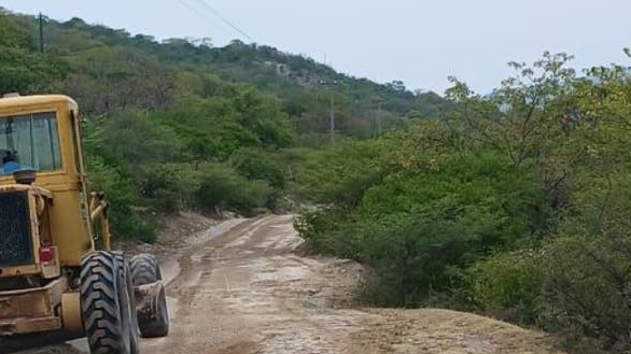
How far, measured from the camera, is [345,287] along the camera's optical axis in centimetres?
2978

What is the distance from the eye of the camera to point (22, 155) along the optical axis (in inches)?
649

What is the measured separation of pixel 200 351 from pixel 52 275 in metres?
2.49

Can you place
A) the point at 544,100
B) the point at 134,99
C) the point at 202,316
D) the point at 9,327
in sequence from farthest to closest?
1. the point at 134,99
2. the point at 544,100
3. the point at 202,316
4. the point at 9,327

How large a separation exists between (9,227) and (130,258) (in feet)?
16.5

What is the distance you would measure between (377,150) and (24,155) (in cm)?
2041

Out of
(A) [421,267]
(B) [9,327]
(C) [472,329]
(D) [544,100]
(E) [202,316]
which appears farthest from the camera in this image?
(D) [544,100]

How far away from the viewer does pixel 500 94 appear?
32.8 m

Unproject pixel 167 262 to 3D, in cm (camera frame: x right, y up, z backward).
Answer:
(-445, -255, -3635)

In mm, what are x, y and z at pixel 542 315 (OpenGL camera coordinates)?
(3286, -2031, -17992)

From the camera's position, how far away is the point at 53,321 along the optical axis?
49.5ft

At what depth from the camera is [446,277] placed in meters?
27.0

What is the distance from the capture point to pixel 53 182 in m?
16.5

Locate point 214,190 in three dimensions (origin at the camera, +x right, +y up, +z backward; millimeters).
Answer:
(-4445, -616, -53605)

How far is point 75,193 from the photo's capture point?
54.3ft

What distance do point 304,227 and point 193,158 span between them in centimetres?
2058

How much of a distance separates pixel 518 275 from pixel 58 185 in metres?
9.10

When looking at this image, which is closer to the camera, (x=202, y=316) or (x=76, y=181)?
(x=76, y=181)

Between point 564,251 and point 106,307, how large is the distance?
19.7 feet

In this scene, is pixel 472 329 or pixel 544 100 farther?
pixel 544 100

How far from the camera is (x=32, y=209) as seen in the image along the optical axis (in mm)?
14976

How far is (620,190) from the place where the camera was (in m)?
14.9

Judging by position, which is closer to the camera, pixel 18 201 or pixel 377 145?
pixel 18 201
